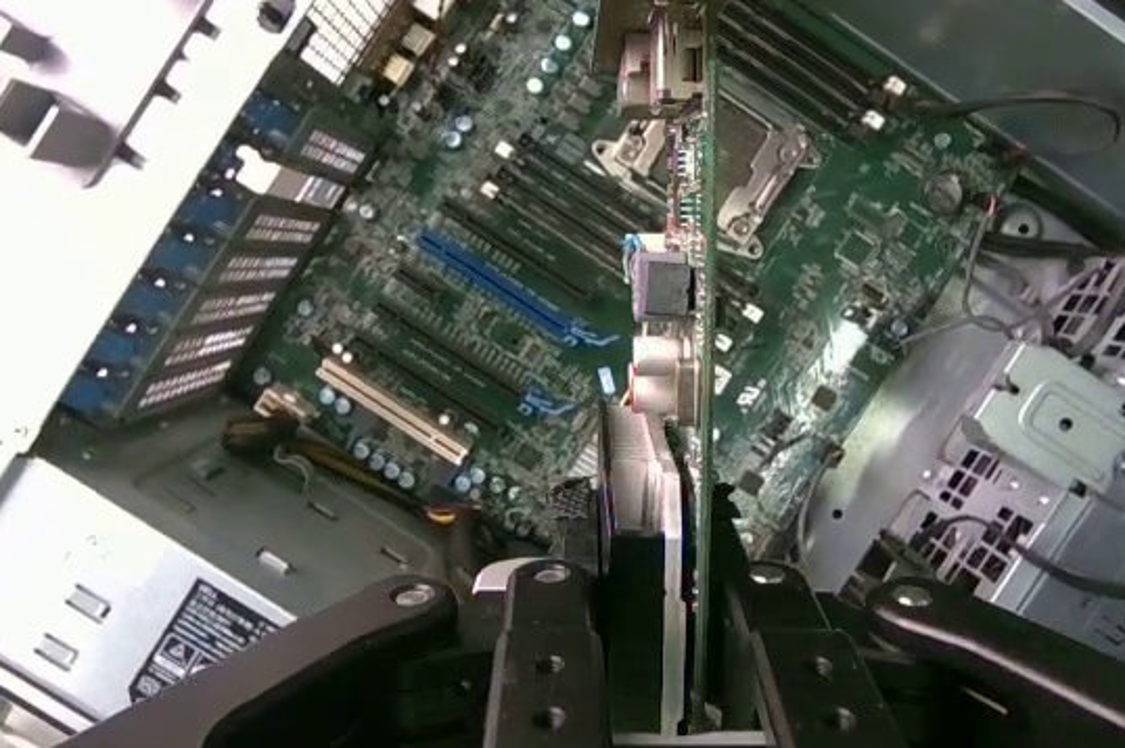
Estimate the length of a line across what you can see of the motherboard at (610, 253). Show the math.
Physical size ≈ 30.0 cm
Endpoints: (364, 99), (860, 411)
Size in the image = √((860 − 364)² + (411 − 99)²) = 586 px
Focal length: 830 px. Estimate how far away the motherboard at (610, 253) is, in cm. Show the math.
Distance = focal length × physical size ÷ size in the image = 830 × 30.0 ÷ 586 = 42.5 cm
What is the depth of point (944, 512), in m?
0.43
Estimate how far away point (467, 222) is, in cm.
41.1
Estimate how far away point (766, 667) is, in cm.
8.6
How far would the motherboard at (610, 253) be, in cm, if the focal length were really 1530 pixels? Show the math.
Distance = focal length × physical size ÷ size in the image = 1530 × 30.0 ÷ 586 = 78.3 cm
